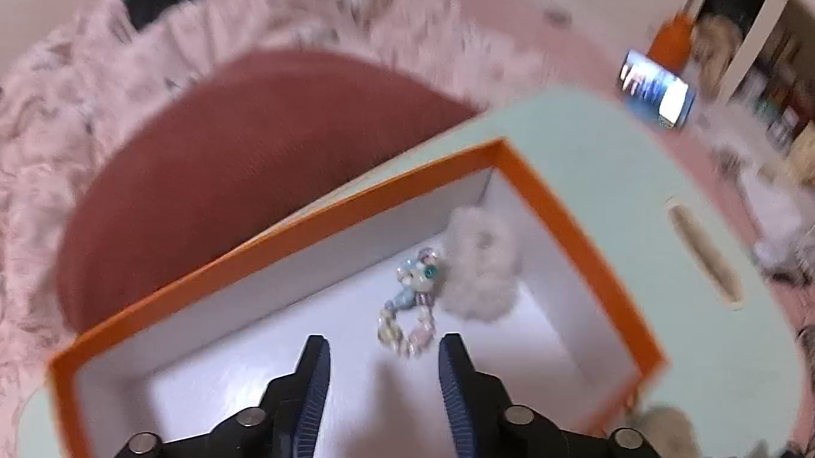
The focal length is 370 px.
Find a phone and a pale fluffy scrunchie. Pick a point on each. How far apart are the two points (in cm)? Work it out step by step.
Phone: at (657, 92), depth ≈ 48.6 cm
Pale fluffy scrunchie: at (480, 287), depth ≈ 17.9 cm
Gap across the image ≈ 53.5 cm
Depth gap = 48.6 - 17.9 = 30.7 cm
Straight-line distance = sqrt(gap across the image^2 + depth gap^2) = sqrt(53.5^2 + 30.7^2) = 61.7 cm
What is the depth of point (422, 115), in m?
0.253
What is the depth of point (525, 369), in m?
0.175
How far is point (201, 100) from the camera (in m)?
0.241
